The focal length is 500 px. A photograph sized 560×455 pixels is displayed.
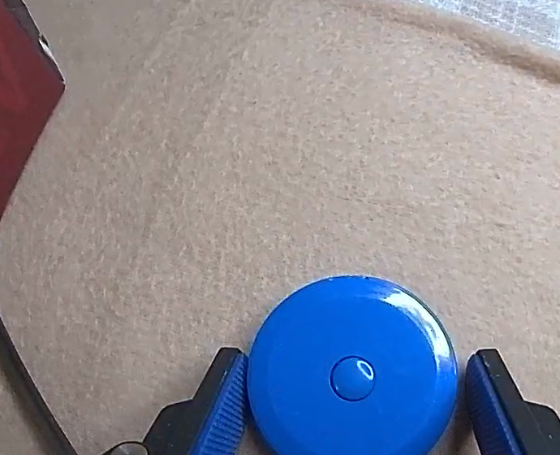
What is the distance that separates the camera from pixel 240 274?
136 mm

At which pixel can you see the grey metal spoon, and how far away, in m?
(30, 398), 0.130 m

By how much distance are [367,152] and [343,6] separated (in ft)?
0.198

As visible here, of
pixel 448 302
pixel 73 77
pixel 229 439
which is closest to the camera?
pixel 229 439

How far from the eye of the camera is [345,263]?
5.23 inches

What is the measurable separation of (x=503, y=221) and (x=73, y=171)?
13.4 centimetres

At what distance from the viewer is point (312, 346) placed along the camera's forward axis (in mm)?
113

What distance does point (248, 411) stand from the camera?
0.402ft

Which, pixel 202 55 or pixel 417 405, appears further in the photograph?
pixel 202 55

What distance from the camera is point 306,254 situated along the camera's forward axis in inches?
5.32

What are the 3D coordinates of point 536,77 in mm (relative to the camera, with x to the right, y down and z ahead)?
(84, -51, 146)

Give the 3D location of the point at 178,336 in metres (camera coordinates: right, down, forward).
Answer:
(-0.028, 0.029, 0.132)

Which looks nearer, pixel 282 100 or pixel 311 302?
pixel 311 302

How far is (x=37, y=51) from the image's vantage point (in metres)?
0.147

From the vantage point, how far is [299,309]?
11.7cm

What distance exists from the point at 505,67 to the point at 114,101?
13.3cm

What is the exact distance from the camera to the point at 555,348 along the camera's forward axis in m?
0.117

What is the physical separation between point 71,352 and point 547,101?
167mm
